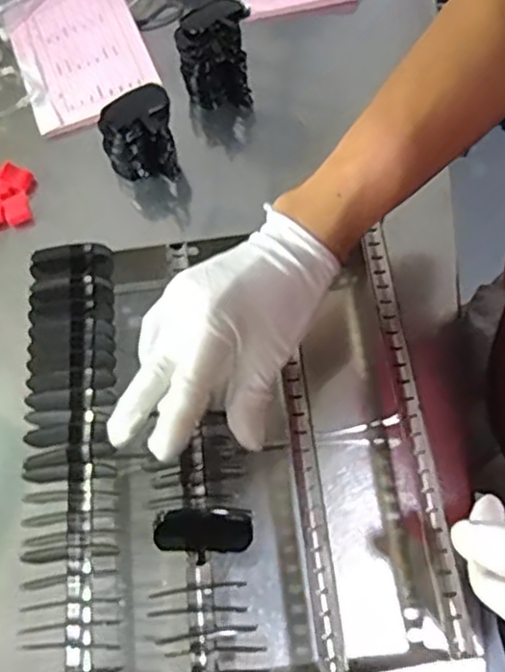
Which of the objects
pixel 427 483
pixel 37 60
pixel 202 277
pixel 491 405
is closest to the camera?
pixel 202 277

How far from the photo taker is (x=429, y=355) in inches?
24.51

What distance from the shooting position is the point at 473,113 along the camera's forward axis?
0.420 metres

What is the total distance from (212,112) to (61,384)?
1.049 ft

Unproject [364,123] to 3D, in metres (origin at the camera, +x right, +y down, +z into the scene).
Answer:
(0.070, -0.133, 0.425)

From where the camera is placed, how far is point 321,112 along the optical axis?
1.556 metres

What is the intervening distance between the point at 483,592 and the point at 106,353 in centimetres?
27.4

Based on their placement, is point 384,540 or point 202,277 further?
point 384,540

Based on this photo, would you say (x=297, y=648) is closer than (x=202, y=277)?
No

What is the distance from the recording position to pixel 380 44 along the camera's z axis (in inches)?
59.49

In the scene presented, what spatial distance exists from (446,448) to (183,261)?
258 mm

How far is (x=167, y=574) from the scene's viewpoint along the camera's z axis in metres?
0.559

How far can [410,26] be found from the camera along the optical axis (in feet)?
4.919

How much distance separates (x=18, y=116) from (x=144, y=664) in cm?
49.4

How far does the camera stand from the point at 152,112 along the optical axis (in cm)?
56.8

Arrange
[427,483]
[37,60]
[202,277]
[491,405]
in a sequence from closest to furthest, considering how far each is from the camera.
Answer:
1. [202,277]
2. [427,483]
3. [491,405]
4. [37,60]

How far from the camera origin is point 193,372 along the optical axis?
39.6cm

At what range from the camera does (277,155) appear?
1.569 metres

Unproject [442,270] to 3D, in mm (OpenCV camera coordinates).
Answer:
(208, -72, 751)

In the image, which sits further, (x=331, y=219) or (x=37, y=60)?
(x=37, y=60)

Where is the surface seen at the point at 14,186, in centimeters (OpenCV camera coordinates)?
(-21.7, -13.7, 62.4)

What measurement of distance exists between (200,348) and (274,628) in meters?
0.215

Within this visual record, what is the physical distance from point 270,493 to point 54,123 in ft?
1.325
